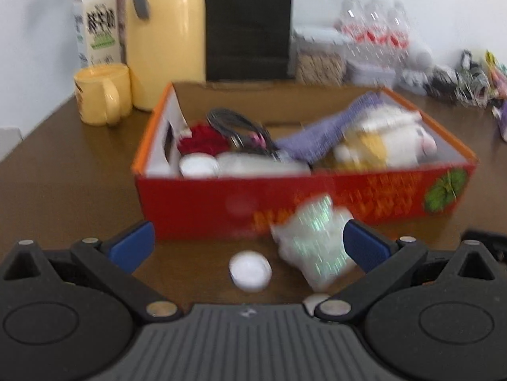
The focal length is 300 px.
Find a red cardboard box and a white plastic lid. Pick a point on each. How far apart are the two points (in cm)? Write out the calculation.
Red cardboard box: pixel (184, 209), depth ≈ 22.0 cm
White plastic lid: pixel (250, 270), depth ≈ 20.5 cm
Difference in the image plane ≈ 6.6 cm
Depth difference = 22.0 - 20.5 = 1.5 cm
Straight-line distance = √(difference in the image plane² + depth difference²) = √(6.6² + 1.5²) = 6.8 cm
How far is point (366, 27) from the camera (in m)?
0.627
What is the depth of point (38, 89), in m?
0.702
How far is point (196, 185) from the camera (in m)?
0.208
